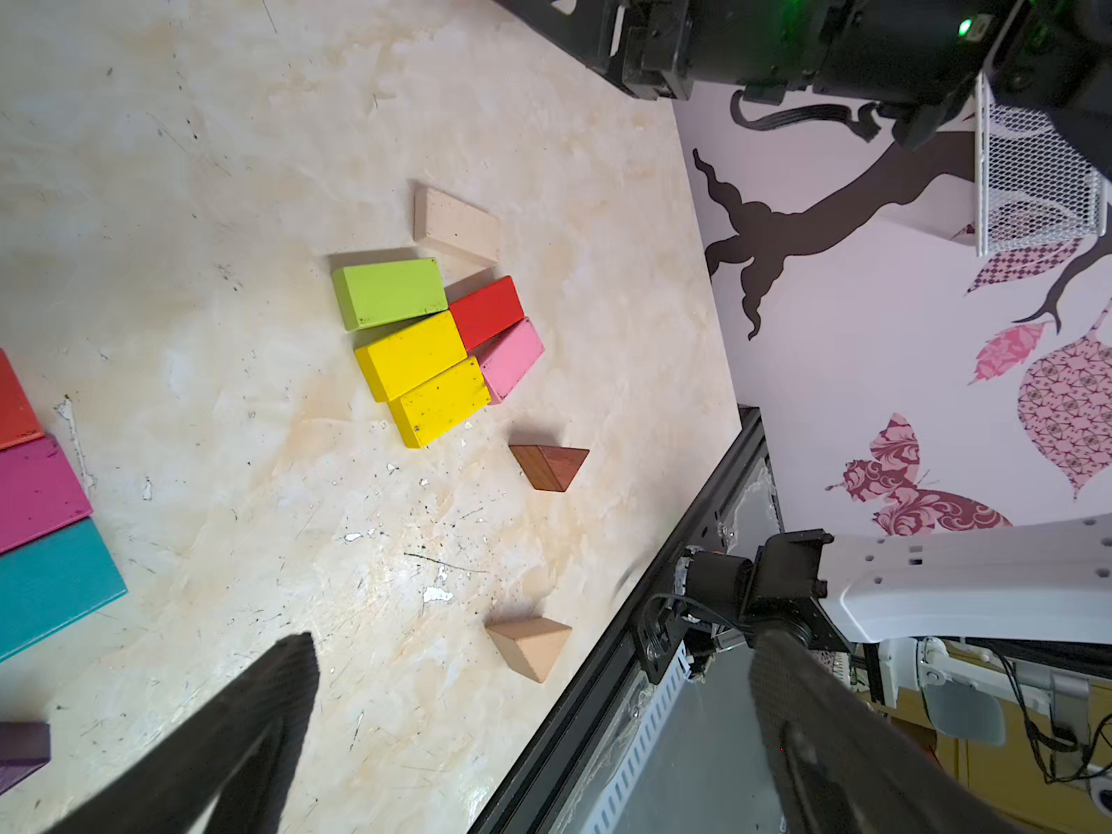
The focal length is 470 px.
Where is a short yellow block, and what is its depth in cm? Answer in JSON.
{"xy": [447, 397], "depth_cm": 27.6}
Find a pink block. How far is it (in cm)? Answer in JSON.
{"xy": [2, 502], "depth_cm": 14.7}
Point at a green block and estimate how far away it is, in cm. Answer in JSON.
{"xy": [395, 290], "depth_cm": 25.6}
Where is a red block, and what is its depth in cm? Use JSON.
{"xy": [488, 311], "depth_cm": 30.5}
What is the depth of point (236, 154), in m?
0.215
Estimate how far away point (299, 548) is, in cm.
22.5
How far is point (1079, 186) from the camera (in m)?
0.442
